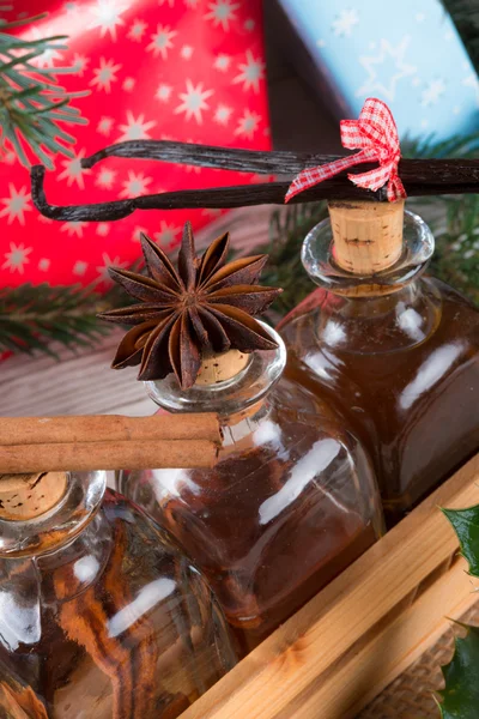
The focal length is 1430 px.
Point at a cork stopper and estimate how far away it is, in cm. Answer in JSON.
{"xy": [367, 235], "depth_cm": 31.9}
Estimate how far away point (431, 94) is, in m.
0.47
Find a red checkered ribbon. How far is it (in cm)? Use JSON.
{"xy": [371, 150], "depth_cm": 31.6}
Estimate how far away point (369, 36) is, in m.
0.46
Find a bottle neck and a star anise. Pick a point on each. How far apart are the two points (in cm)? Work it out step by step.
Bottle neck: pixel (226, 391), depth ≈ 29.9 cm
Star anise: pixel (191, 308), depth ≈ 30.0 cm
Gap across the image ≈ 1.9 cm
Depth gap = 30.0 − 29.9 = 0.1 cm
Straight-line distance = √(gap across the image² + depth gap²) = √(1.9² + 0.1²) = 1.9 cm
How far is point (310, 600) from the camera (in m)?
0.32
